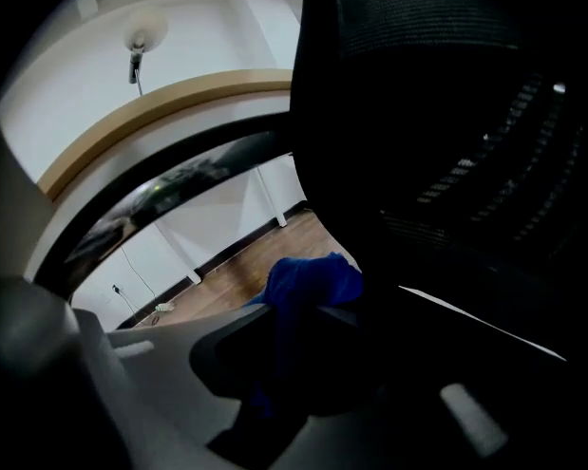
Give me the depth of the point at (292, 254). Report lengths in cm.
100.0cm
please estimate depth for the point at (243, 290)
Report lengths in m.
0.852m
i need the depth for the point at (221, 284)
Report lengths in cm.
95.1cm
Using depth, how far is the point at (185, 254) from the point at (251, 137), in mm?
1235mm
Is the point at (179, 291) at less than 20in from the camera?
No
